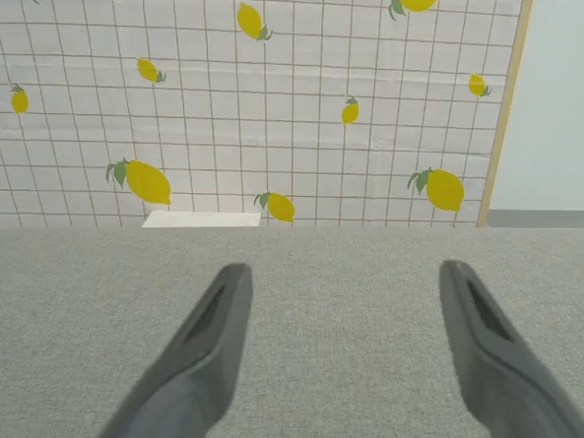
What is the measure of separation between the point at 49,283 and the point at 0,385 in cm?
11.1

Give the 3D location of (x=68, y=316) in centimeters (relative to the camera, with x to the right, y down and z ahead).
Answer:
(-15.5, 6.8, 34.1)

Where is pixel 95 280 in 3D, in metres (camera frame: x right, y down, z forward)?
(-0.153, 0.048, 0.385)

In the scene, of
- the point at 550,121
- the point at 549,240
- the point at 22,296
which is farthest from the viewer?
the point at 550,121

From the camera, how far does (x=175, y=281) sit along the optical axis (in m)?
0.381

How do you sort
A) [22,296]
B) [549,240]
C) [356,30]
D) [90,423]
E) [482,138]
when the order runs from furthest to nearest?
[482,138], [356,30], [549,240], [22,296], [90,423]

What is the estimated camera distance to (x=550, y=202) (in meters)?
1.170

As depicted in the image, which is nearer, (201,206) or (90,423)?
(90,423)

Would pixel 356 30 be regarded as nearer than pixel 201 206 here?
Yes

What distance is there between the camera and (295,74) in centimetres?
88.5

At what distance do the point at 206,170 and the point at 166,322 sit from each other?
2.179 feet

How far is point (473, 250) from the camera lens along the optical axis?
429 mm

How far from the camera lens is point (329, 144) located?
942mm

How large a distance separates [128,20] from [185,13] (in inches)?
3.82

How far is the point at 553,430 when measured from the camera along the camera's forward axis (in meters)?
0.071

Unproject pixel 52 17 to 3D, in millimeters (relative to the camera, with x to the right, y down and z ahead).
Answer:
(-400, -338, 848)

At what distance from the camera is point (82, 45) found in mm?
868

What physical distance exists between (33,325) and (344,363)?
0.211 metres

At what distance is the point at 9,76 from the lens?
2.930ft

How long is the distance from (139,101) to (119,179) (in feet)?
0.538

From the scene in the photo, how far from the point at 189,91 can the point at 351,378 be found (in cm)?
73.4

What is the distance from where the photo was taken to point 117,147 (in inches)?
37.38

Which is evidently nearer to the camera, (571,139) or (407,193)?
(407,193)
